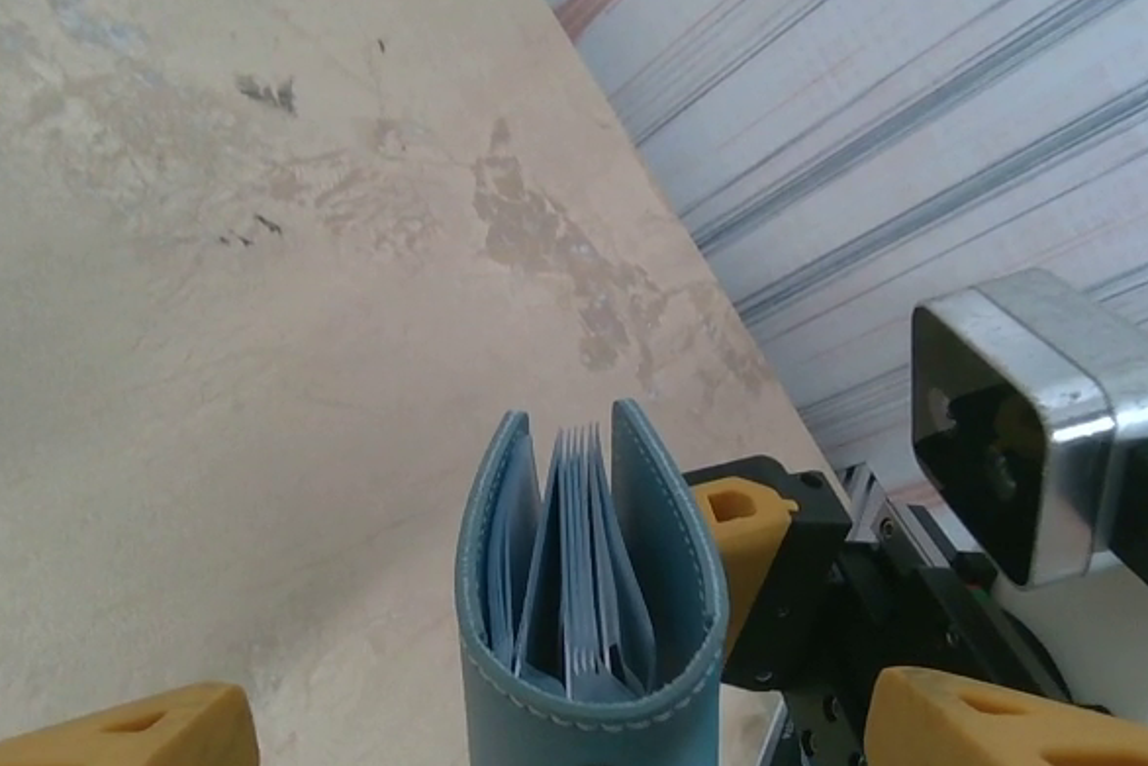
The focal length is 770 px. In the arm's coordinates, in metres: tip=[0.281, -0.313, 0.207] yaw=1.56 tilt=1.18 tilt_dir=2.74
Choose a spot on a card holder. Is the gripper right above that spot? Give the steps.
Card holder: pixel (590, 598)
Where the gripper would land: (553, 706)
Offset right in the picture ≈ 0.006 m
Offset up in the picture ≈ 0.015 m
Picture right, in the arm's axes = (cos(yaw), sin(yaw)) = (cos(1.56), sin(1.56)) = (0.011, 1.000)
Picture up, in the arm's axes = (-sin(yaw), cos(yaw)) = (-1.000, 0.011)
Move = offset right × picture right + offset up × picture up = 0.006 × (0.011, 1.000) + 0.015 × (-1.000, 0.011) = (-0.015, 0.006) m
Goal = tip + move = (0.281, -0.313) + (-0.015, 0.006) = (0.266, -0.307) m
Length of the move = √((-0.015)² + 0.006²) = 0.016 m
Lined up (within 0.02 m)? 0.016 < 0.02, so yes
